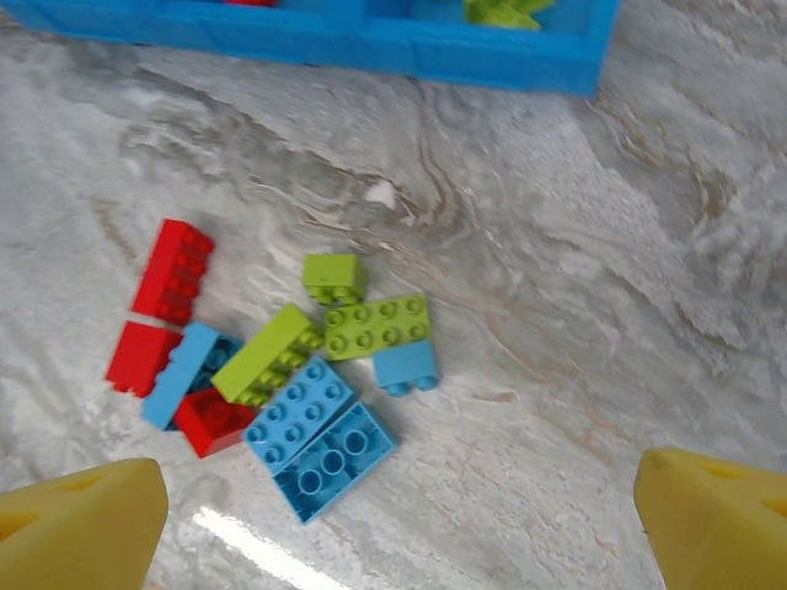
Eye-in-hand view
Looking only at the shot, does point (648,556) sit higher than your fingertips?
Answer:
No
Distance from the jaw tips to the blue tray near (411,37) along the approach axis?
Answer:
9.9 in
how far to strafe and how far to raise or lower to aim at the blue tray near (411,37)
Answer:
Right 0.4 in, up 3.5 in
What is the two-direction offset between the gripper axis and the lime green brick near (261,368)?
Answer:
Left 3.0 in, down 3.1 in
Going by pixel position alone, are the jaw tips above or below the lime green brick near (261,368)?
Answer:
Below
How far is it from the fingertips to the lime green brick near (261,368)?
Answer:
7.6 in
